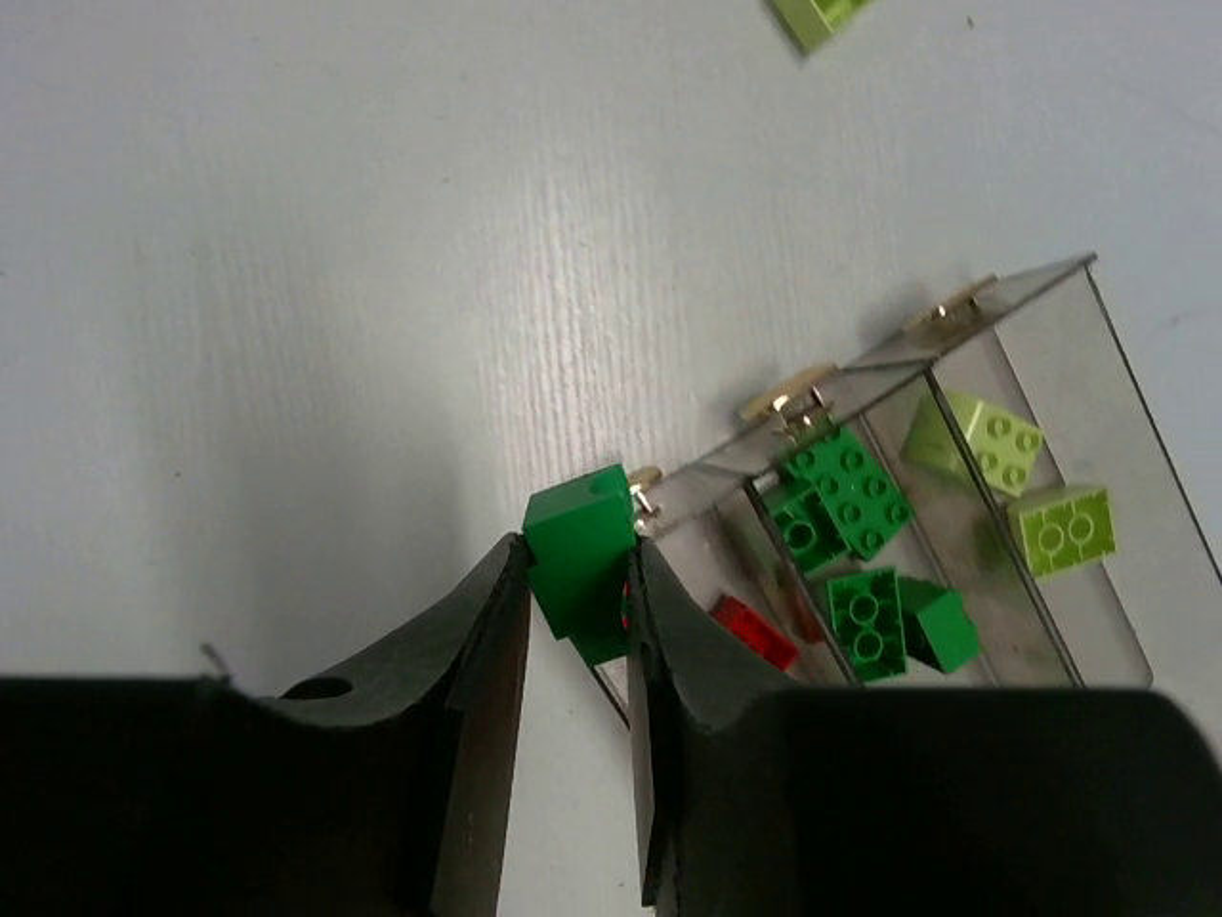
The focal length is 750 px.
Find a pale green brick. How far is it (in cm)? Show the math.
Position in the image: (1062, 526)
Opposite edges: (1053, 489), (1075, 567)
Size in the image = sqrt((1075 - 1053)**2 + (567 - 489)**2) = 81 px
Real size ~ 3.6 cm
Distance from the camera = focal length * real size / size in the image = 750 * 3.6 / 81 = 33.3 cm
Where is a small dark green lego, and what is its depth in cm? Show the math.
Position in the image: (944, 640)
Opposite edges: (934, 582), (947, 673)
Size in the image = sqrt((947 - 934)**2 + (673 - 582)**2) = 92 px
Real size ~ 3.7 cm
Distance from the camera = focal length * real size / size in the image = 750 * 3.7 / 92 = 30.2 cm
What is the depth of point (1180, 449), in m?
0.37
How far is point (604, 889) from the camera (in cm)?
32.1
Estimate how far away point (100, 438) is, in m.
0.27
